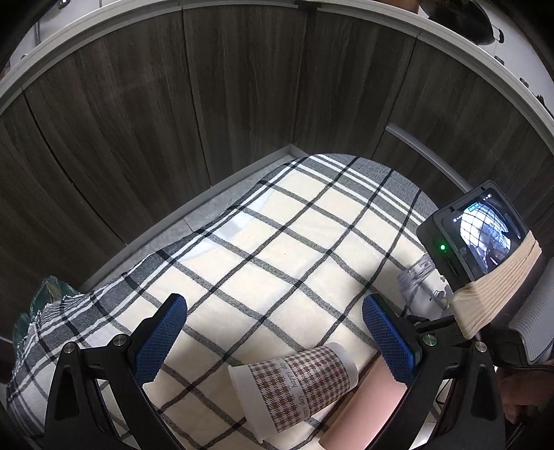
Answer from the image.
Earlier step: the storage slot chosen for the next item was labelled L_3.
What's the distance to point x=263, y=139 from the camera position?

Somewhere near 81.3 centimetres.

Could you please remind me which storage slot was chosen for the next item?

Slot L_3

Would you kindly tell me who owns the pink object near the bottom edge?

The photo can't tell me that

Tell me which of point x=111, y=324 and point x=282, y=66 sits nearer to the lens.

Going with point x=111, y=324.

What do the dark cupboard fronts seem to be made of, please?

Wood or wood-look panels

20 centimetres: is the spot at x=294, y=384 farther than that from the camera?

No

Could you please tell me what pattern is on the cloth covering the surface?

Dark checks on white

